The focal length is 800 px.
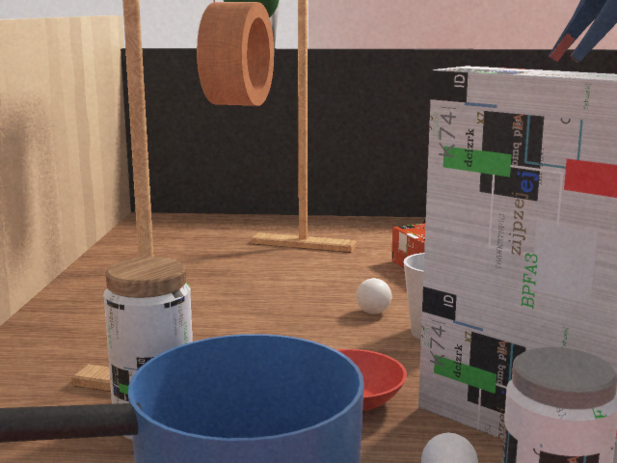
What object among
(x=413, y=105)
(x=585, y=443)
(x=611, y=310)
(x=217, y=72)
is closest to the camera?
(x=585, y=443)

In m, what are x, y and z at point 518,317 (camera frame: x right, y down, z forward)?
(0.170, 0.070, 0.651)

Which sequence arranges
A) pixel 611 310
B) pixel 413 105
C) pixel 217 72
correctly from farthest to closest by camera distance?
pixel 413 105 → pixel 217 72 → pixel 611 310

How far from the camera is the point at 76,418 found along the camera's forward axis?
525 millimetres

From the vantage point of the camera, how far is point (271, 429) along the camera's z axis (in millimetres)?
683

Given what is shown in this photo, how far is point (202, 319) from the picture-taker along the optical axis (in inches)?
37.34

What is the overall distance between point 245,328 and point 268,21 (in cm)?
34.4

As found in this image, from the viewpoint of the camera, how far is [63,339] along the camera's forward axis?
0.894 metres

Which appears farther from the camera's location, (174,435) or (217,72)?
(217,72)

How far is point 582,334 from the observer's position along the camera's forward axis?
617 millimetres

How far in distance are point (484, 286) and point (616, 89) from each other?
192mm

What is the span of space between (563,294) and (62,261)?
0.735 meters

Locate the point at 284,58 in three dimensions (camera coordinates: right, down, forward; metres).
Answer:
(-0.040, -0.291, 1.348)

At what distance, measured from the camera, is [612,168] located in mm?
575

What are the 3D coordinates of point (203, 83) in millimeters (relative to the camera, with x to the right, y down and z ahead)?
(-107, -152, 821)

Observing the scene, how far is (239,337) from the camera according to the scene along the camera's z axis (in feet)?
2.174

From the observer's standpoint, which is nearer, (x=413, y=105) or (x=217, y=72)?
(x=217, y=72)

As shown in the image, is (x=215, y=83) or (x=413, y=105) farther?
(x=413, y=105)

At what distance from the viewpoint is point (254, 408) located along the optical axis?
0.679m

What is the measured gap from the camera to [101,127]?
1.274 m

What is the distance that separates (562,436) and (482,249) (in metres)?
0.191

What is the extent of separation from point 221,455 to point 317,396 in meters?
0.162

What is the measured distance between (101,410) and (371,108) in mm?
921
